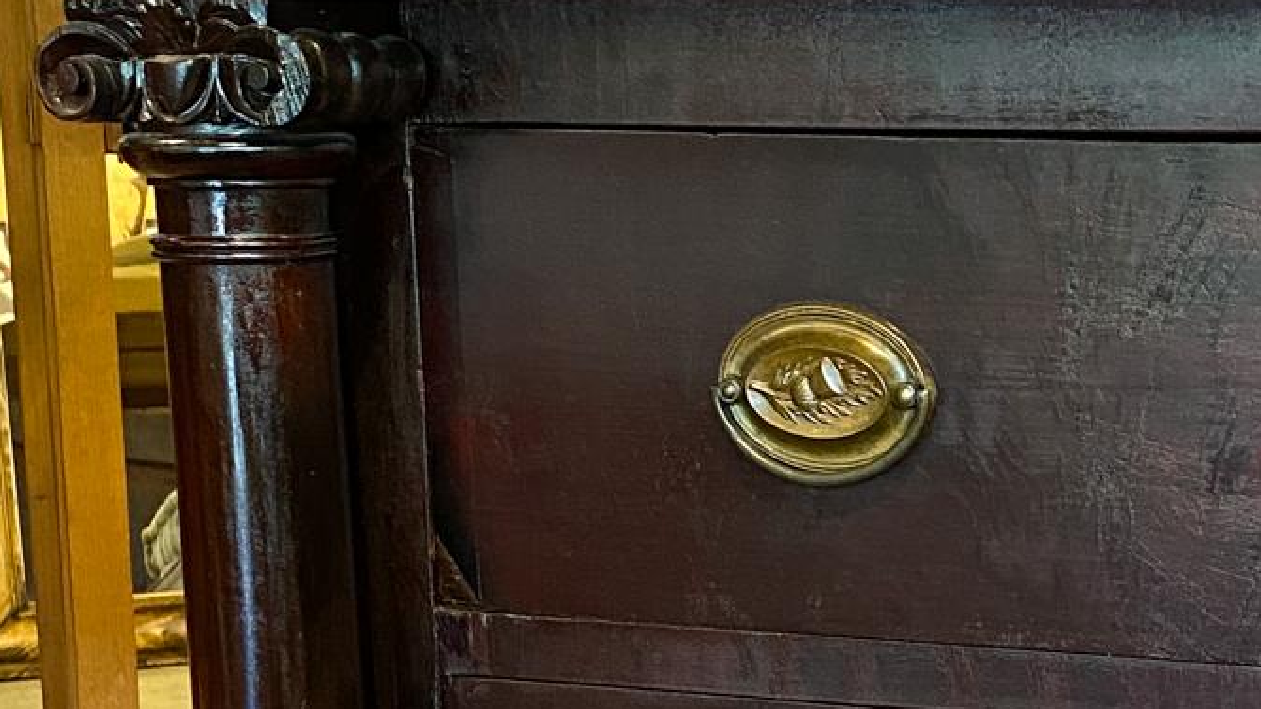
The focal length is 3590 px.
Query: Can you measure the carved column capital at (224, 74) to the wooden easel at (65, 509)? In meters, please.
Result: 1.76 meters
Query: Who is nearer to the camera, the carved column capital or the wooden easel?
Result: The carved column capital
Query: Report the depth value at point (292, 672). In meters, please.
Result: 1.30 meters
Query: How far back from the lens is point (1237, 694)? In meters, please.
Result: 1.25 meters
